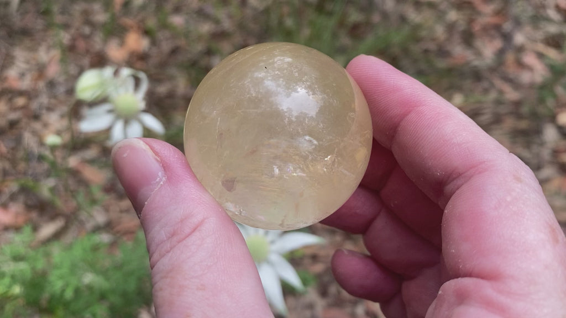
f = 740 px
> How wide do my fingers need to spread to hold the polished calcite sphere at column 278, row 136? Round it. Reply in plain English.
A grasp on the polished calcite sphere at column 278, row 136 requires a jaw opening of about 5 centimeters.
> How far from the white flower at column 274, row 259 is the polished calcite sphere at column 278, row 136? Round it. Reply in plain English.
The distance from the polished calcite sphere at column 278, row 136 to the white flower at column 274, row 259 is 10 centimeters.
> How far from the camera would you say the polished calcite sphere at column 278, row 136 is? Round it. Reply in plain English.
Along the camera's viewing axis, the polished calcite sphere at column 278, row 136 is 21 centimeters out.
